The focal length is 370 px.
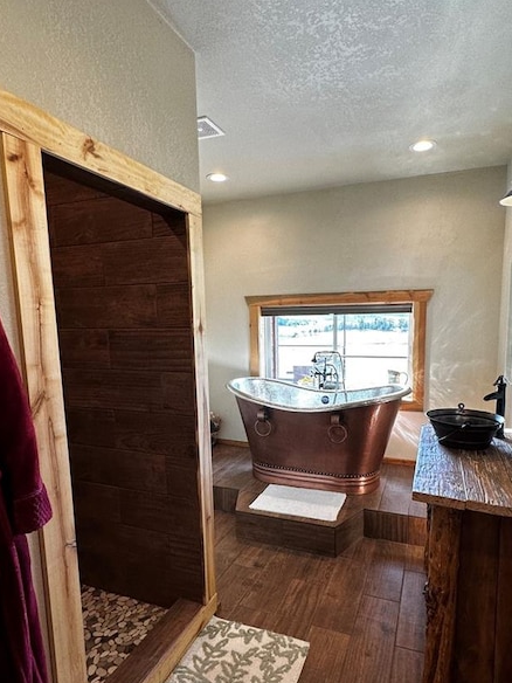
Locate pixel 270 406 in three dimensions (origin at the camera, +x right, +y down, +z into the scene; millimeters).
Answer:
(136, 549, 2988)

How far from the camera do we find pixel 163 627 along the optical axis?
1.70m

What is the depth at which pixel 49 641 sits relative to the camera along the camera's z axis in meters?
1.08

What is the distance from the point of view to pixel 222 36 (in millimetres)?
1733

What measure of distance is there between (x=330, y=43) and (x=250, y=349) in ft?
8.94

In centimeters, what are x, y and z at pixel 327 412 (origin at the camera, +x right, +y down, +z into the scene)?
(57, 56, 279)

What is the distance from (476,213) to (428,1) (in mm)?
2052

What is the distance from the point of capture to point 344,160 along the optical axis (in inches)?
119

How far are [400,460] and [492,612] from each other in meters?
2.16

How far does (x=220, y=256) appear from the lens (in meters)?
4.14

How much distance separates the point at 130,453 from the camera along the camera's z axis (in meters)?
1.99

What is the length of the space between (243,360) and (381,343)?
148 cm

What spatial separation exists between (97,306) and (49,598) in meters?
1.33

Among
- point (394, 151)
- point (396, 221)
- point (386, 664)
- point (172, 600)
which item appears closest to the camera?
point (386, 664)

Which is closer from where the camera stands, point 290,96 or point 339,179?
point 290,96

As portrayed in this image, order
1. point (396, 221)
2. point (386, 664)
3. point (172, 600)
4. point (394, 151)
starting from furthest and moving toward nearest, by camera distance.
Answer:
point (396, 221), point (394, 151), point (172, 600), point (386, 664)

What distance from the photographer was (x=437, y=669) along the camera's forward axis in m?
1.33

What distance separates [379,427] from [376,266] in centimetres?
155

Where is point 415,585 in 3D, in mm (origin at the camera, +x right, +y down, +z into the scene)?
(952, 1455, 2004)

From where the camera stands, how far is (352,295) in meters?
3.60

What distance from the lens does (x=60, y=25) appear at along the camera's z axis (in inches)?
47.8

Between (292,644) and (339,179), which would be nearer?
(292,644)

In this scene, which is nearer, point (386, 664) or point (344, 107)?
point (386, 664)
